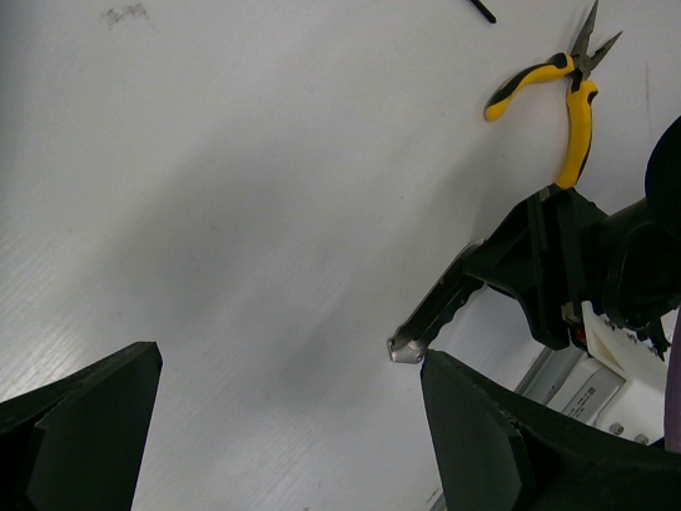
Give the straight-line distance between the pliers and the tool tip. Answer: About 39.7 centimeters
